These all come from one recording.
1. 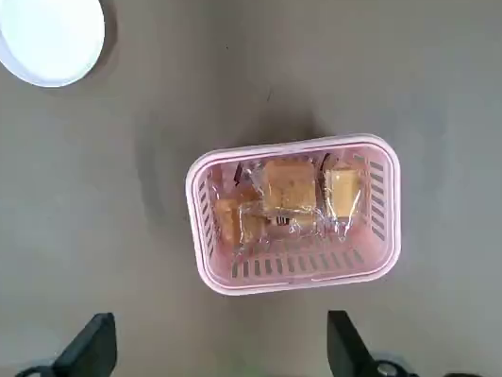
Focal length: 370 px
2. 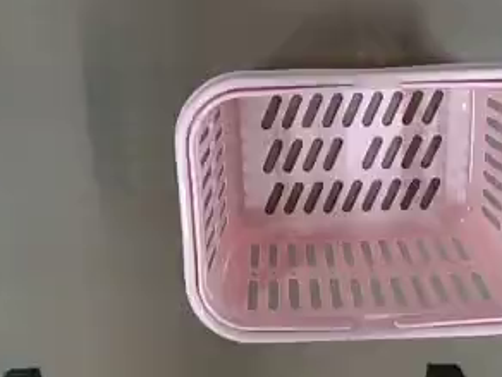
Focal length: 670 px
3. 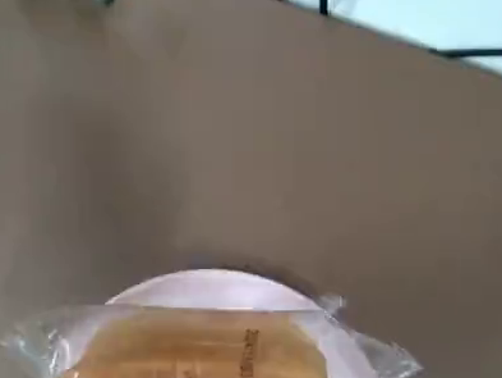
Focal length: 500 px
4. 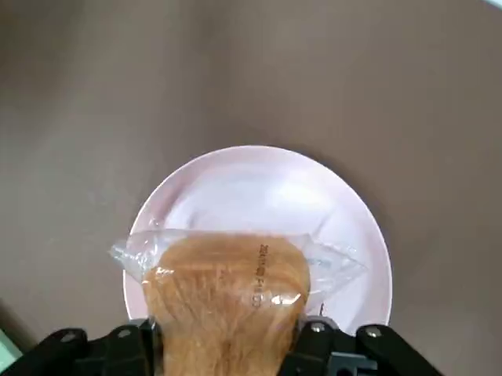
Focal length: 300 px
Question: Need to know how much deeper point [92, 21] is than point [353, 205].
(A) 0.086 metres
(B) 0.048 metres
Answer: (B) 0.048 metres

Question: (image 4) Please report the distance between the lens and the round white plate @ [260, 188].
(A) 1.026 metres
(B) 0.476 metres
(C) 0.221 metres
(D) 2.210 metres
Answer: (C) 0.221 metres

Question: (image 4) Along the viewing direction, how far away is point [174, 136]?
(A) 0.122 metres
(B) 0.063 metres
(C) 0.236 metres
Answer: (C) 0.236 metres

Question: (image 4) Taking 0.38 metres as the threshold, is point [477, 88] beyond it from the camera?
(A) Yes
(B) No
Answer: (B) No

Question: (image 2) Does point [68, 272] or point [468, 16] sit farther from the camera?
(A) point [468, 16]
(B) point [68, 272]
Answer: (B) point [68, 272]

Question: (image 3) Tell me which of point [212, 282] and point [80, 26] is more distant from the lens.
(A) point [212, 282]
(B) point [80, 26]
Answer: (B) point [80, 26]

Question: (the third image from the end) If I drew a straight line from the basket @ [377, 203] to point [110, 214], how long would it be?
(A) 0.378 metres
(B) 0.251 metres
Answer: (B) 0.251 metres

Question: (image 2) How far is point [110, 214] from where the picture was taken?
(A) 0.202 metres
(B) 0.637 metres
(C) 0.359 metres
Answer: (B) 0.637 metres

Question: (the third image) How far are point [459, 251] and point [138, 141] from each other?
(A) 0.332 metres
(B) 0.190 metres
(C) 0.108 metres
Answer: (B) 0.190 metres

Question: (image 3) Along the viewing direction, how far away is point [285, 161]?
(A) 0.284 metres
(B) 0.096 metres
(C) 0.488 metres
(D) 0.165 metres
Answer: (A) 0.284 metres

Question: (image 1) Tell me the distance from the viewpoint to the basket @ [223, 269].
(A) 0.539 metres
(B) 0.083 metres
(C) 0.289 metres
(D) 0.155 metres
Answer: (A) 0.539 metres

